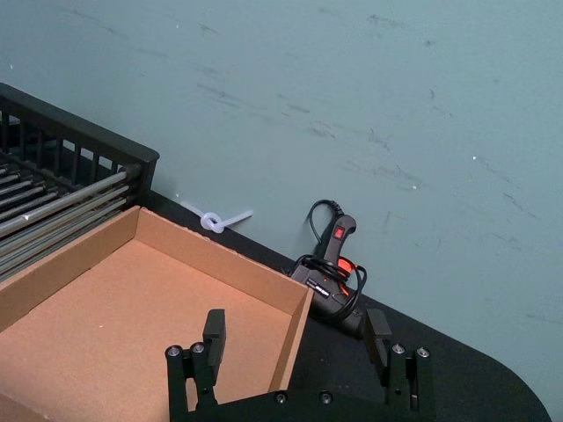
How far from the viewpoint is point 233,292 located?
13.97 inches

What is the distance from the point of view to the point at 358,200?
389 mm

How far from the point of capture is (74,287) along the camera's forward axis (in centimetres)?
29.1

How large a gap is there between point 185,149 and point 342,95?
0.680 ft

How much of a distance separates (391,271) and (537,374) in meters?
0.206

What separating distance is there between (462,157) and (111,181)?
0.334m

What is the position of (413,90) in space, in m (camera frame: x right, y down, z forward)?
(0.126, -0.121, 0.333)

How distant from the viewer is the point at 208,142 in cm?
42.5

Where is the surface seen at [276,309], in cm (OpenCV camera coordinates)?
(-0.7, 9.5, 35.6)

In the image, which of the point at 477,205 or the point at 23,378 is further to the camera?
the point at 477,205

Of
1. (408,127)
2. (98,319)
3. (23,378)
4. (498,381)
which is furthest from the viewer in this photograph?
(498,381)

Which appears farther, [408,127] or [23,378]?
[408,127]

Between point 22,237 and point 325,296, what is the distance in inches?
10.19

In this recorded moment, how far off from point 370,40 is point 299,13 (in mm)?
76

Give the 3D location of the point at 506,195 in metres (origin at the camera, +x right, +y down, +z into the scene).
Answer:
(0.220, -0.020, 0.340)

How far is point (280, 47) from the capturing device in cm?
35.9

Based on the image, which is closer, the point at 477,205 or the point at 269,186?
the point at 477,205

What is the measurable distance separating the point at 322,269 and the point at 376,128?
0.511 ft

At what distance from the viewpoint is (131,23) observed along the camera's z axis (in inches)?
15.92

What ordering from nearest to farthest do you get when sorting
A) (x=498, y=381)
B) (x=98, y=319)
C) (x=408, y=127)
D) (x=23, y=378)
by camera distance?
(x=23, y=378) < (x=98, y=319) < (x=408, y=127) < (x=498, y=381)

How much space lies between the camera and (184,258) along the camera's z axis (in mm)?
364

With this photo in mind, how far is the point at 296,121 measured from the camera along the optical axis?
381 millimetres

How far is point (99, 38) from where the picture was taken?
0.425m
